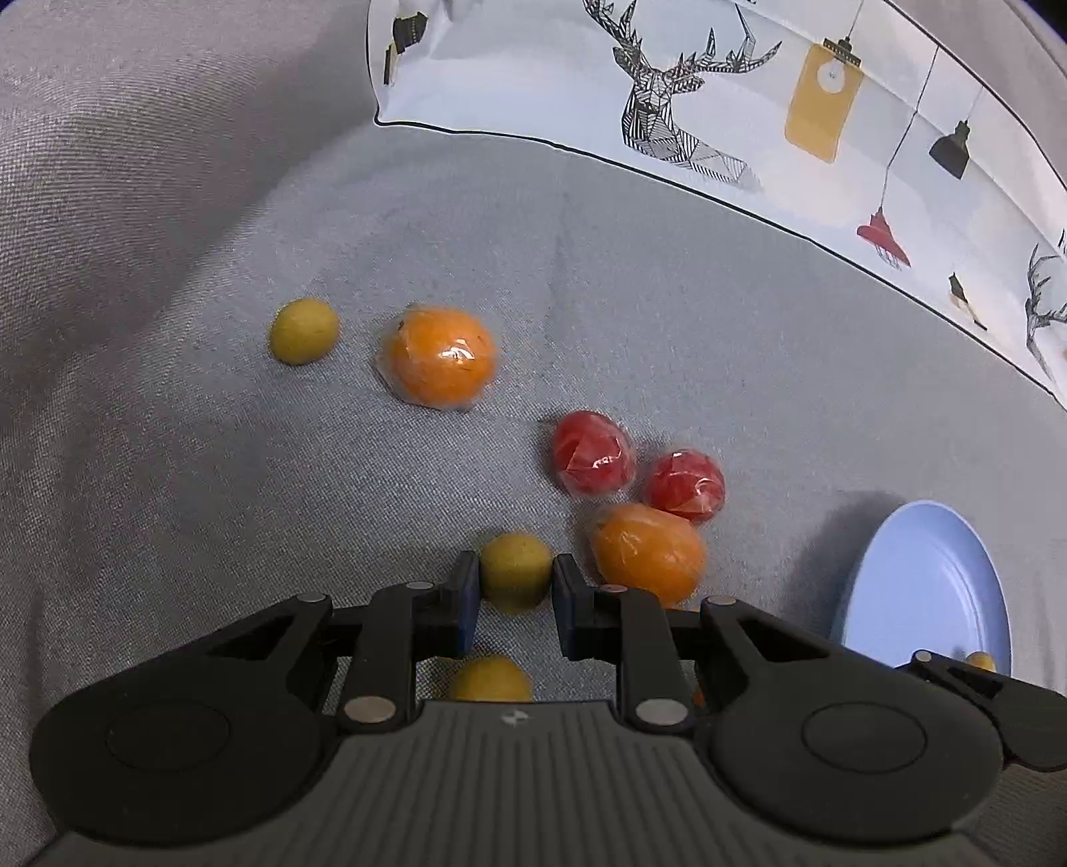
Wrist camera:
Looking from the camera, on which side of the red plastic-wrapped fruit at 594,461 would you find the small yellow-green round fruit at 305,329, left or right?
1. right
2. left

2.

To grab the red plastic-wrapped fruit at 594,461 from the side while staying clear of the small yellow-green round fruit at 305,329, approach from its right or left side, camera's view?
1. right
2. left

1.

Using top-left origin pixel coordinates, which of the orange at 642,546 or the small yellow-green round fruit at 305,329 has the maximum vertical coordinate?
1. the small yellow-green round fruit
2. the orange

2.

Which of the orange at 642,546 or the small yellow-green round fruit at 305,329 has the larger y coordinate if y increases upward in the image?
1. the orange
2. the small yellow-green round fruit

2.

